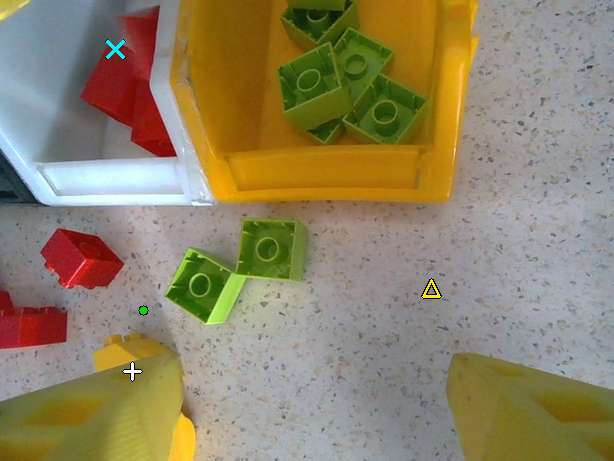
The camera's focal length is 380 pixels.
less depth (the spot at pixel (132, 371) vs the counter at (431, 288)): The spot at pixel (132, 371).
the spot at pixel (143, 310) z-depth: 236 millimetres.
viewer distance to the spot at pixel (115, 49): 234 millimetres.
